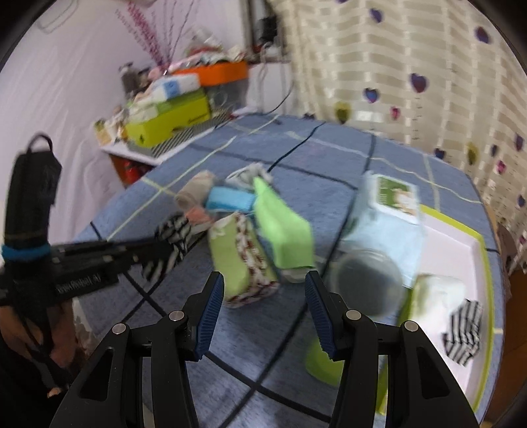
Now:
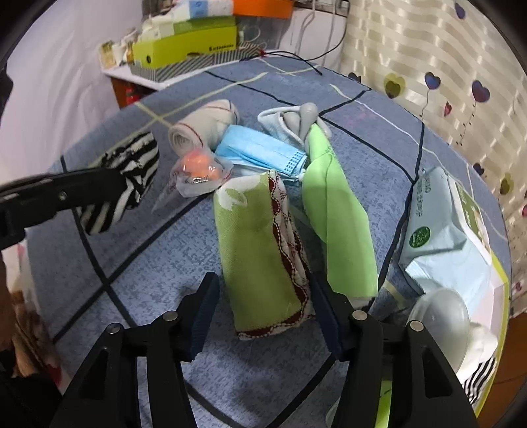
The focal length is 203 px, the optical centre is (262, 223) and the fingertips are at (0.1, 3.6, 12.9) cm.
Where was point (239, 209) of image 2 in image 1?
[220, 237]
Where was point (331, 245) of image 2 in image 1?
[275, 244]
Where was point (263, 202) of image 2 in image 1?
[233, 230]
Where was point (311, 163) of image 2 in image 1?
[257, 201]
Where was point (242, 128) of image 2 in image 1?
[218, 188]
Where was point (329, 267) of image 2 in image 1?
[275, 255]
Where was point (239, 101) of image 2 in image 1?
[218, 166]
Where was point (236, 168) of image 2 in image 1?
[219, 213]
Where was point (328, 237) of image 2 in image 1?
[273, 241]
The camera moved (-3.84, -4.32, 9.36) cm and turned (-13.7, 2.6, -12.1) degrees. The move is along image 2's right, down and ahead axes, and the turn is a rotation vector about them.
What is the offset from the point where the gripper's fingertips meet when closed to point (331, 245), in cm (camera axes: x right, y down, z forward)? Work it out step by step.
Same point in image 1: (275, 244)
Lens distortion: small
Corrected for the turn = (275, 244) rotated by (13.7, -2.6, 12.1) degrees = (266, 197)
Parallax in x = 266 - 331 = -65 px
Pixels from centre = 266 - 262 = 4 px
Depth = (focal length * move right - pixels from centre * move ahead) / parallax = (203 * (-3.84) - 4 * 9.36) / (-65) = (-779.52 - 37.44) / (-65) = -816.96 / (-65) = 12.6 cm
Right of the camera: about 4.5 cm
Down from the camera: about 1.4 cm
From the fingertips = (right, down, depth) - fingertips = (4.5, 1.4, 12.6) - (0.1, 3.6, 12.9) = (4.4, -2.2, -0.3) cm
Between the fingers? no
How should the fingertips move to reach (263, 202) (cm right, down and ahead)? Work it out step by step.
Same point in image 1: (233, 230)
Lens distortion: small
Corrected for the turn = (233, 230) rotated by (13.7, -2.6, 12.1) degrees = (227, 174)
Parallax in x = 227 - 263 = -36 px
Pixels from centre = 227 - 262 = -35 px
Depth = (focal length * move right - pixels from centre * move ahead) / parallax = (203 * (-3.84) - (-35) * 9.36) / (-36) = (-779.52 - (-327.6)) / (-36) = -451.92 / (-36) = 12.6 cm
Right of the camera = (x - centre x) * depth / focal length = (263 - 262) * 12.6 / 203 = 0.1 cm
Down from the camera = (y - centre y) * depth / focal length = (202 - 223) * 12.6 / 203 = -1.3 cm
From the fingertips = (right, down, depth) - fingertips = (0.1, -1.3, 12.6) - (0.1, 3.6, 12.9) = (0.0, -4.9, -0.3) cm
Between the fingers? no
